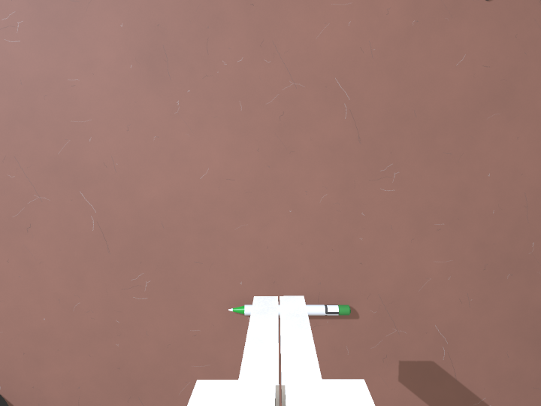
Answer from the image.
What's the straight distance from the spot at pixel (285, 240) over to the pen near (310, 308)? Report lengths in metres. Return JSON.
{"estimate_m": 0.060}
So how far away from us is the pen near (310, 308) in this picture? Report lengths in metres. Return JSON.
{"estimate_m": 0.253}
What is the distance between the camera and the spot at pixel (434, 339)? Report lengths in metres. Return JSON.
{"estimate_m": 0.265}
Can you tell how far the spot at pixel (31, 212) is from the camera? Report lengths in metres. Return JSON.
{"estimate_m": 0.248}
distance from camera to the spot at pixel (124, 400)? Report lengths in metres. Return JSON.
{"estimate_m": 0.264}
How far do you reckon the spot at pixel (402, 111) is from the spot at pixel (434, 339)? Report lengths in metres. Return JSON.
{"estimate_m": 0.196}
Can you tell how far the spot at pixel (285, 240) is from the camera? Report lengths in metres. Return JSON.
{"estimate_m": 0.255}
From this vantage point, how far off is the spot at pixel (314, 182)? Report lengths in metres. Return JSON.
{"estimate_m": 0.251}
